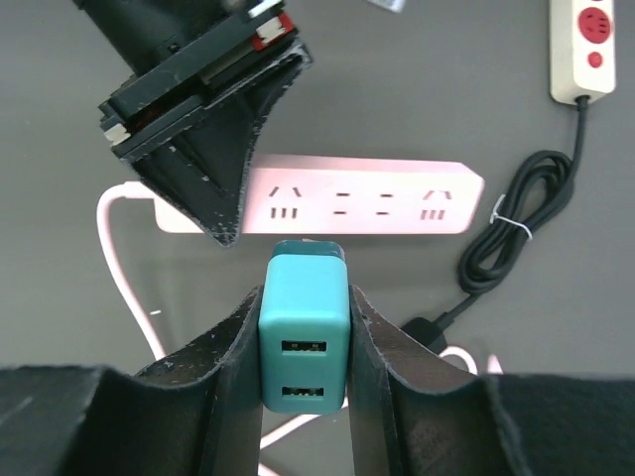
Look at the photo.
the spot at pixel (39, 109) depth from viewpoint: 298mm
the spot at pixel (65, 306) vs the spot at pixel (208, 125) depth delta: 105mm
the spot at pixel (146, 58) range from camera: 168mm
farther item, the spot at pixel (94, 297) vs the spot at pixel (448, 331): The spot at pixel (448, 331)
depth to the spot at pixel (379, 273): 339mm
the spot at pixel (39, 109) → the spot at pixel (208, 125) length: 205mm
